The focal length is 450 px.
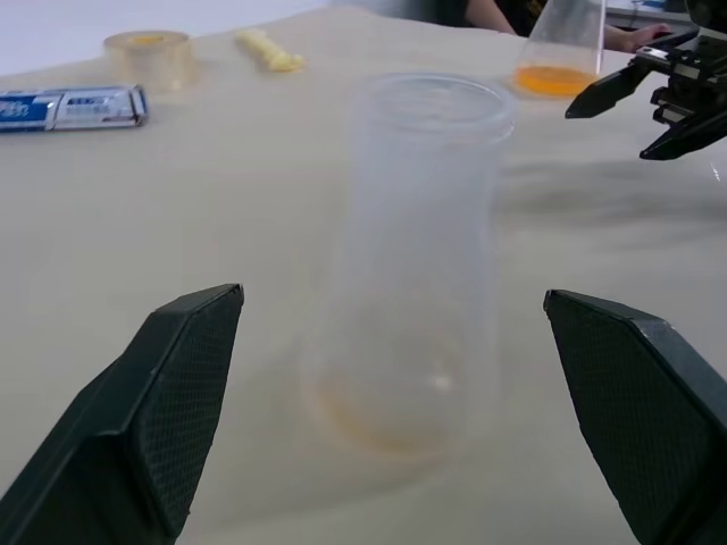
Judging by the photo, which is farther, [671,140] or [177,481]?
[671,140]

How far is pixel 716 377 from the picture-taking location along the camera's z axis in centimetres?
6.2

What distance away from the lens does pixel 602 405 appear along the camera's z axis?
0.078m

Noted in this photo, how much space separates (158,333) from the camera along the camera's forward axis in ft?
0.231

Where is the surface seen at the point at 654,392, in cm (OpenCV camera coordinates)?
(4.4, 1.8, 6.6)

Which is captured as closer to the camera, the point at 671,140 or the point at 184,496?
the point at 184,496

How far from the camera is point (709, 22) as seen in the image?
0.303 meters

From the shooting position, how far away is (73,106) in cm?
41.3

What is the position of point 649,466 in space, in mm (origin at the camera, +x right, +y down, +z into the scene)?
(44, 29, 66)

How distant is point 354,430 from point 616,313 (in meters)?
0.128

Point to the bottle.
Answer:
(416, 262)

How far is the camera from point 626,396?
2.83 inches

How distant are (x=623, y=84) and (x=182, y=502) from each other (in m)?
0.427

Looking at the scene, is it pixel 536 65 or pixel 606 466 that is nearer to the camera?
pixel 606 466

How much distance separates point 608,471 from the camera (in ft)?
0.250

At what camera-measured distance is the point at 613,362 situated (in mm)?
75

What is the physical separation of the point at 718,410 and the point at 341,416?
0.146 meters

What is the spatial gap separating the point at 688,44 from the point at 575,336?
351mm
